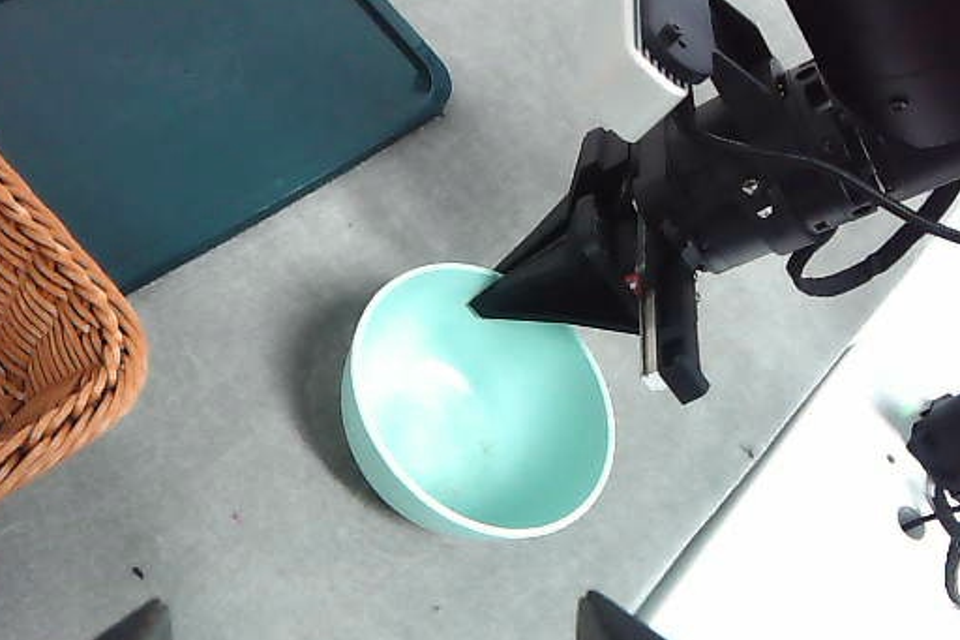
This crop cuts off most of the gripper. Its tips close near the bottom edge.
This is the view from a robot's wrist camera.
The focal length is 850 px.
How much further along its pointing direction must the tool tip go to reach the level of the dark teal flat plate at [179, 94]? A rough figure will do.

33 cm.

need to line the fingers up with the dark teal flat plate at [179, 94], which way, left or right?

Left.

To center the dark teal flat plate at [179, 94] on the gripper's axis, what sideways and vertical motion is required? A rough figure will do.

Left 10 cm; up 7 cm.

